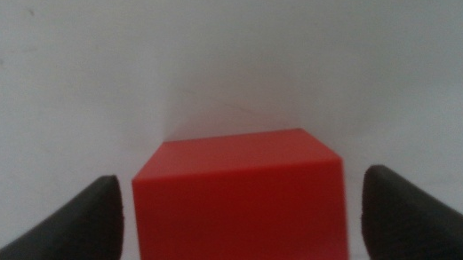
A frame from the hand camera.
- Checking: how far is the red cube located at (237, 202) from my camera right now? [inches]
- about 4.0 in
